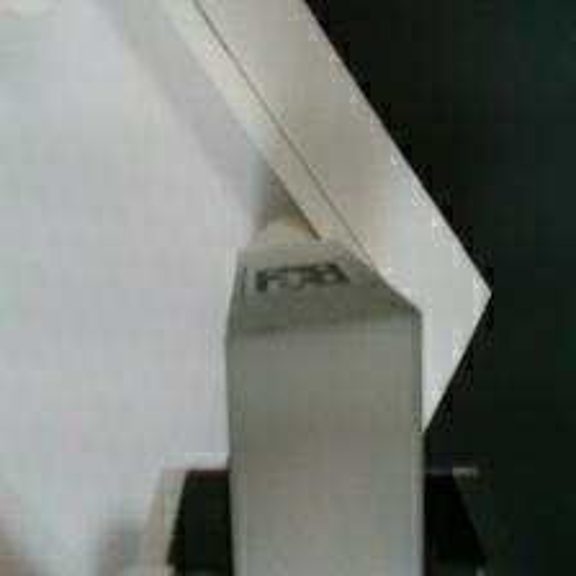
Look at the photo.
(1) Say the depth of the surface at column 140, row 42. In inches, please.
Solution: about 5.5 inches
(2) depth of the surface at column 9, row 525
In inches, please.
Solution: about 6.3 inches
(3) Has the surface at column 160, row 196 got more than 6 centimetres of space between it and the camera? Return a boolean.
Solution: true
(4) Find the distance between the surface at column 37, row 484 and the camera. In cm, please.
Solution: about 15.9 centimetres
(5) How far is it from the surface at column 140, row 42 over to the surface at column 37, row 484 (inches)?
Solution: about 4.1 inches
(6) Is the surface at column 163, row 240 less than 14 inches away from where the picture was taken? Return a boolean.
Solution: true
